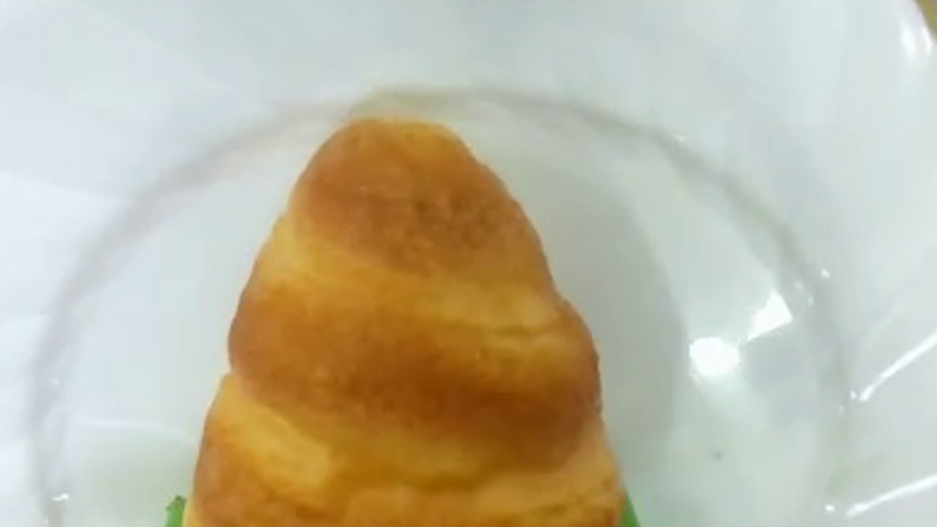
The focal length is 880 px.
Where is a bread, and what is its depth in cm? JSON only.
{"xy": [404, 428], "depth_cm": 9.7}
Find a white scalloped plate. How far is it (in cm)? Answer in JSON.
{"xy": [845, 253], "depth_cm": 11.7}
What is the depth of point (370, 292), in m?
0.096
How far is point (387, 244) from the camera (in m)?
0.096
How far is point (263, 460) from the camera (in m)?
0.101
